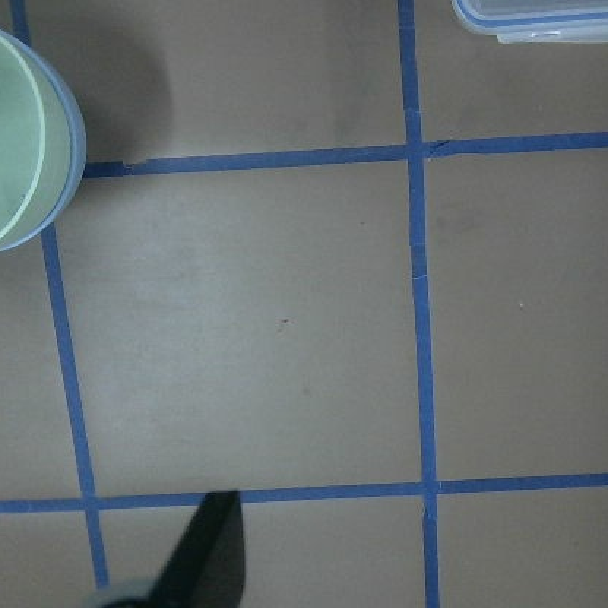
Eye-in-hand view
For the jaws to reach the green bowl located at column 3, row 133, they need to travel 26.2 cm left, 10.6 cm up and 28.4 cm forward.
